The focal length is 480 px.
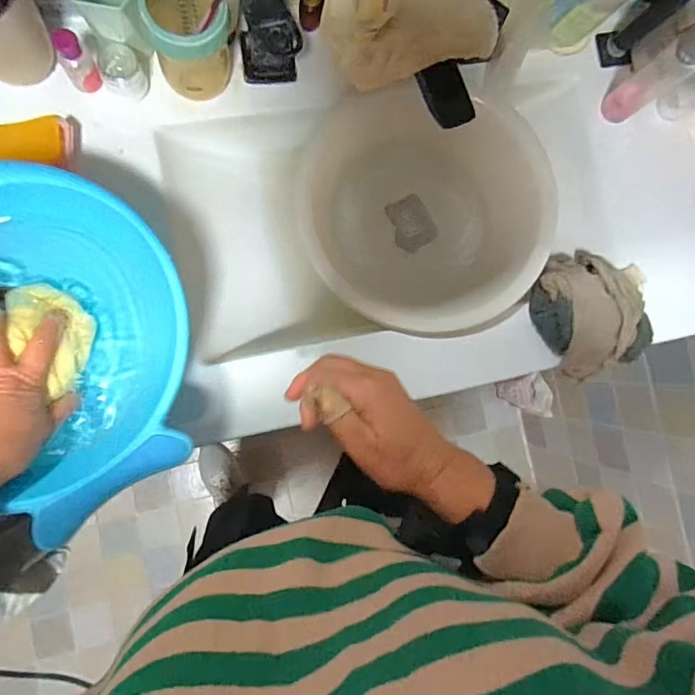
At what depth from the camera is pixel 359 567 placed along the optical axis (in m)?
0.335

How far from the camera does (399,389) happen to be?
1.204 feet

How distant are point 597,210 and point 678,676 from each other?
0.554 m

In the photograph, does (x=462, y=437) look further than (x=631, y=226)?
Yes

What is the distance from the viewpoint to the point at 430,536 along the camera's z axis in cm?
38.4

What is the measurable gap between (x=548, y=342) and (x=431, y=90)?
30.5 centimetres

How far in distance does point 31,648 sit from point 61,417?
1140 mm

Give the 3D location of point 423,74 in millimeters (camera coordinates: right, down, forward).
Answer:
(70, -255, 438)

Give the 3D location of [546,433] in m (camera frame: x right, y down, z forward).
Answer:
(0.534, 0.226, 1.332)

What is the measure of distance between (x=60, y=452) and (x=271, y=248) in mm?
296

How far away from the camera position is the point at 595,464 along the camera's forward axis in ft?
3.860

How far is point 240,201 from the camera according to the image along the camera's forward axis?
0.524m

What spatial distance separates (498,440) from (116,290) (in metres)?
1.213

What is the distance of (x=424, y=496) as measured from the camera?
1.150ft

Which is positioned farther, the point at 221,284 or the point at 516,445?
the point at 516,445

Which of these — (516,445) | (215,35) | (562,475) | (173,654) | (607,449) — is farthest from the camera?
(516,445)

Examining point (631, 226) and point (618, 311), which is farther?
point (631, 226)

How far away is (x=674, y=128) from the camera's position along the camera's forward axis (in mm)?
609

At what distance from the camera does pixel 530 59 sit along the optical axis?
610 millimetres

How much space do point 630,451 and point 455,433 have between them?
43.2cm

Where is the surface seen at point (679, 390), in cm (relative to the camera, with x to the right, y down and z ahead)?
(59.4, 7.4, 89.4)

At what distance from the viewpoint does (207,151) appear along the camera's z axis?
503 mm

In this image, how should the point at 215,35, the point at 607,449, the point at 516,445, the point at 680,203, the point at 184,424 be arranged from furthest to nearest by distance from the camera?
the point at 516,445 > the point at 607,449 > the point at 680,203 > the point at 184,424 > the point at 215,35
